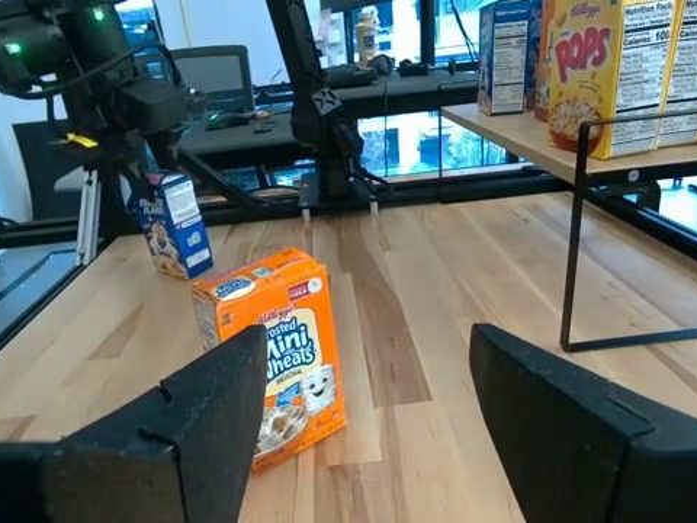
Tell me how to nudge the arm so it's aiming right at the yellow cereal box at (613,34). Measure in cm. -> 17.7cm to the right and 8.9cm up.
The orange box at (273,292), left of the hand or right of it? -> Left.
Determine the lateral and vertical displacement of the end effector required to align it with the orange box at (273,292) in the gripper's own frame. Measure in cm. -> 4.3cm to the left and 5.6cm down.
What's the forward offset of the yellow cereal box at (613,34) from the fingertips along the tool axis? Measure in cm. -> 24.8cm.
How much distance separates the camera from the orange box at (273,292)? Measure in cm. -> 27.0cm.
